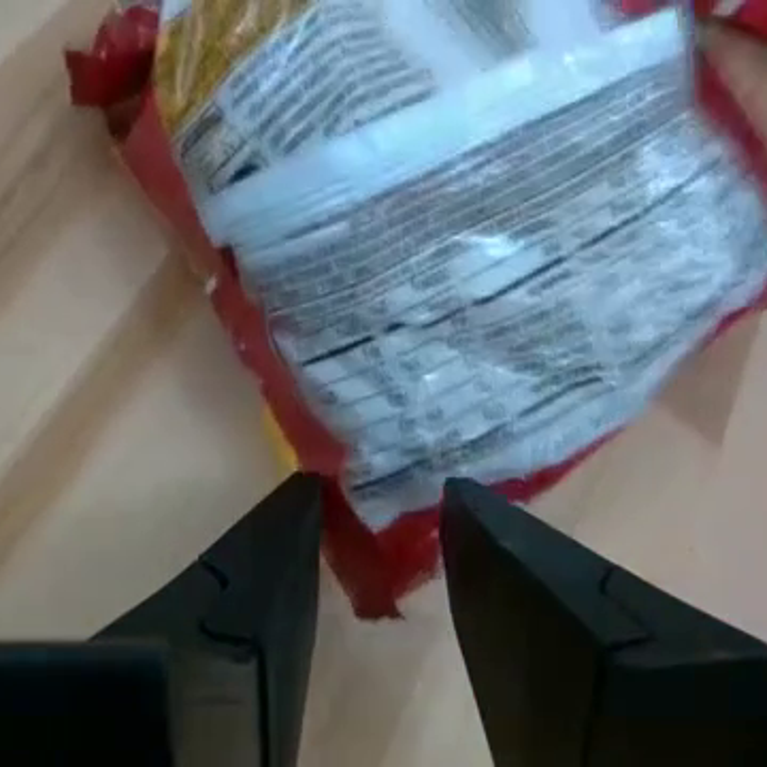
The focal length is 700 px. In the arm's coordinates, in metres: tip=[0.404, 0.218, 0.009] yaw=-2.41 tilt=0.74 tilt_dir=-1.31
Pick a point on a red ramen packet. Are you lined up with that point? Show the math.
Red ramen packet: pixel (491, 278)
Where the gripper would land if lowered straight down: (385, 505)
Offset right in the picture ~ 0.010 m
Offset up in the picture ~ 0.033 m
Picture right, in the arm's axes = (cos(yaw), sin(yaw)) = (cos(-2.41), sin(-2.41)) = (-0.744, -0.668)
Picture up, in the arm's axes = (-sin(yaw), cos(yaw)) = (0.668, -0.744)
Move = offset right * picture right + offset up * picture up = 0.010 * (-0.744, -0.668) + 0.033 * (0.668, -0.744) = (0.015, -0.031) m
Target = tip + move = (0.404, 0.218) + (0.015, -0.031) = (0.419, 0.187) m
Length of the move = sqrt(0.015**2 + (-0.031)**2) = 0.034 m
Lined up (within 0.02 m)? 0.034 >= 0.02, so no
